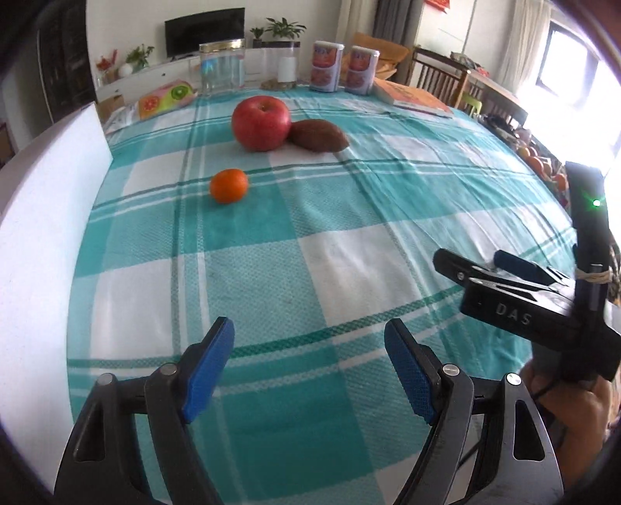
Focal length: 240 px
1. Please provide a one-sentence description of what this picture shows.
The picture shows a table covered with a checked cloth on which several pieces of fruit and some containers rest, with black gripper jaws in the foreground, a hand holding a black device at the right, and a living area in the background.
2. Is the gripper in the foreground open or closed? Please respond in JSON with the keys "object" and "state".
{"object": "gripper", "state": "open"}
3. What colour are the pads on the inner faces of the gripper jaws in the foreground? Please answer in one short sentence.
The pads are blue.
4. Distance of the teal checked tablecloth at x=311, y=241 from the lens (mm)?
185 mm
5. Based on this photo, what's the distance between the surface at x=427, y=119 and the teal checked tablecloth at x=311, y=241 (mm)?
458 mm
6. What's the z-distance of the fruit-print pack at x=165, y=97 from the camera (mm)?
317 mm
